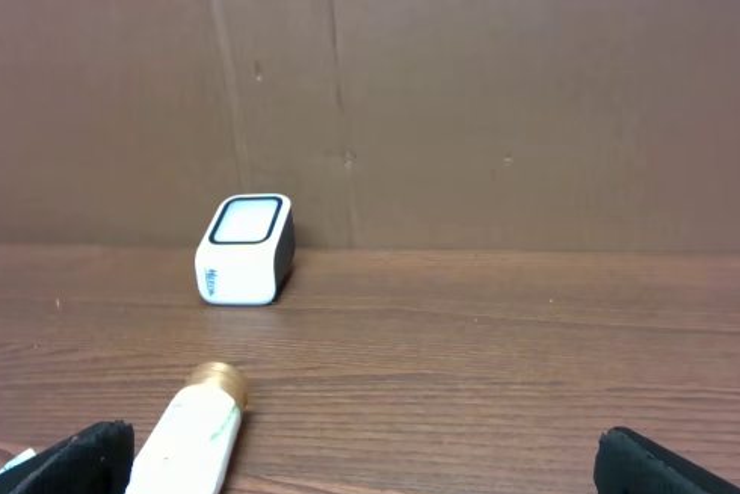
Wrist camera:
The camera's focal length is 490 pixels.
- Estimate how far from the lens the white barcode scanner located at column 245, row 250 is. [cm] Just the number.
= 52.3
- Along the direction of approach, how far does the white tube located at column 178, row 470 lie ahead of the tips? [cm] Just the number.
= 14.1
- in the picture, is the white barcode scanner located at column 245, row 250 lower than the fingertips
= no
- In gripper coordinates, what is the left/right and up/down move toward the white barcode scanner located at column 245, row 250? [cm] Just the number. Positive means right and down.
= (-13.0, 12.7)
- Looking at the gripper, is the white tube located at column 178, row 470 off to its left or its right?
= left
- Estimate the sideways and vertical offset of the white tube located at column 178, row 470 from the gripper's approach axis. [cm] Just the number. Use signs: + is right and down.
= (-11.1, 15.8)
